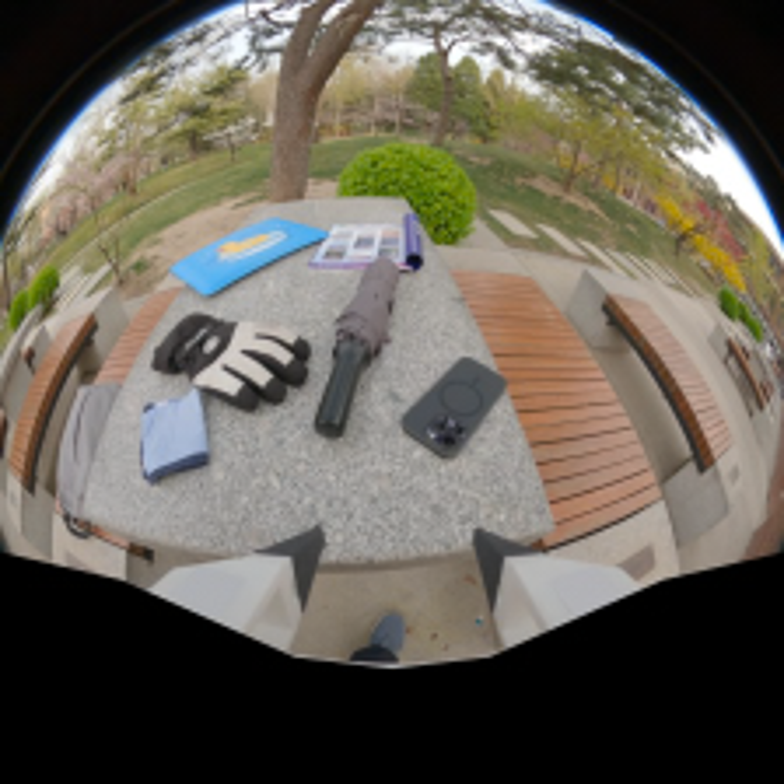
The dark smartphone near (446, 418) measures 66 millimeters across.
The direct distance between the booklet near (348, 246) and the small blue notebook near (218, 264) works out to 292 millimeters.
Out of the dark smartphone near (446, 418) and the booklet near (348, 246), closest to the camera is the dark smartphone.
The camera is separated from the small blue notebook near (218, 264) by 537 millimeters.
